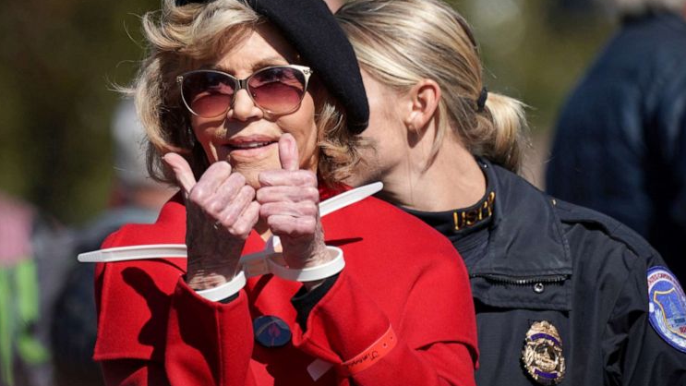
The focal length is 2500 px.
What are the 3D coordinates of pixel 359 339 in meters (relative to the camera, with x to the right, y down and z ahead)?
(0.03, 0.24, 4.10)

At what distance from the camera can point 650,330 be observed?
16.5 feet

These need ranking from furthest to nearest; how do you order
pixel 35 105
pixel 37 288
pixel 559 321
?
pixel 35 105, pixel 37 288, pixel 559 321

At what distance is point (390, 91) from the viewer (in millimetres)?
5429

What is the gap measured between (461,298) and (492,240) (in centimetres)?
64

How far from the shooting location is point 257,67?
14.8 ft

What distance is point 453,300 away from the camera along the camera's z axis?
15.0ft

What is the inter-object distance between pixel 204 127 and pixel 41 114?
1586 cm

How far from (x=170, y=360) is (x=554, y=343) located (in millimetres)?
1053

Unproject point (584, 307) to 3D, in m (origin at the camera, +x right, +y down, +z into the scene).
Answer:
(0.49, 0.23, 5.08)

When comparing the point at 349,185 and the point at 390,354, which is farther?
the point at 349,185

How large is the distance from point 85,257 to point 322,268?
0.50 meters

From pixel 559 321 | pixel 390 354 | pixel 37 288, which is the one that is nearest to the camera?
pixel 390 354

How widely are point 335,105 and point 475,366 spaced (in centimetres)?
56

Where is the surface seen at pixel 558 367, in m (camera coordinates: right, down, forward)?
(0.42, 0.34, 4.91)

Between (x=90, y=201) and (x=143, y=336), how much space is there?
1627cm

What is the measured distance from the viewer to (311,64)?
15.0ft

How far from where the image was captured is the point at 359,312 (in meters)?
4.11

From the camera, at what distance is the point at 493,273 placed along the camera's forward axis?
5.08m

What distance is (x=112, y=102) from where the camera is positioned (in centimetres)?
2014

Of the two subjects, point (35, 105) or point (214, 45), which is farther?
point (35, 105)

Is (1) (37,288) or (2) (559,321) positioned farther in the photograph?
(1) (37,288)

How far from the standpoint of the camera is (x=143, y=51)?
17.3 ft
